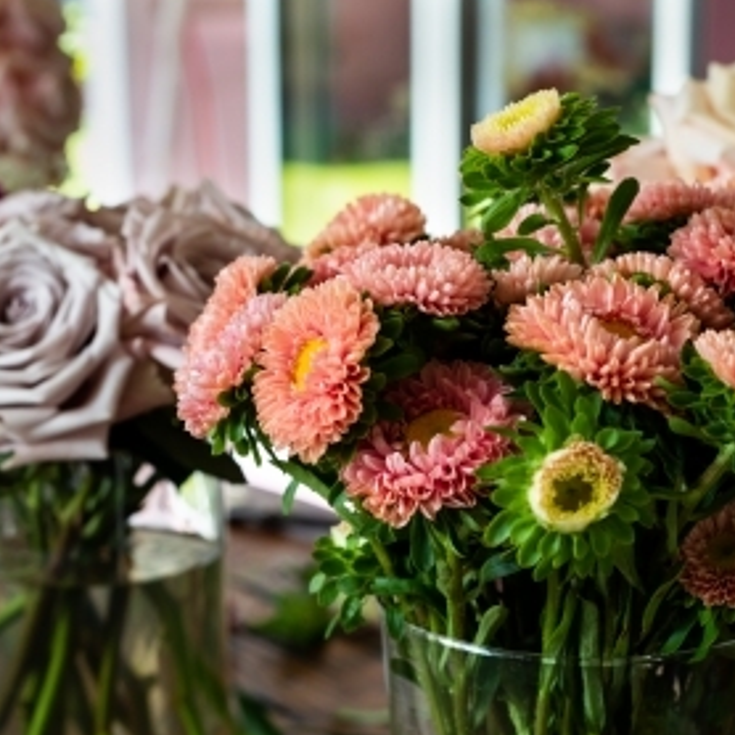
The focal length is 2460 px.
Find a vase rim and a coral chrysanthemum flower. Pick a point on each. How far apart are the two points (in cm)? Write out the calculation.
Vase rim: pixel (577, 662), depth ≈ 72.4 cm
Coral chrysanthemum flower: pixel (606, 337), depth ≈ 67.7 cm
Offset in the image plane ≈ 9.4 cm
Depth offset = 72.4 - 67.7 = 4.7 cm
Straight-line distance = √(offset in the image plane² + depth offset²) = √(9.4² + 4.7²) = 10.5 cm
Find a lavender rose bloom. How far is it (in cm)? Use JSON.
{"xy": [22, 358], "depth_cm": 89.2}
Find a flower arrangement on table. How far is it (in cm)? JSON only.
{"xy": [43, 487], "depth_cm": 96.5}
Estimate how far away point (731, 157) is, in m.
0.89
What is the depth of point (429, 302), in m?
0.70
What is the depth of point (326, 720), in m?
1.15
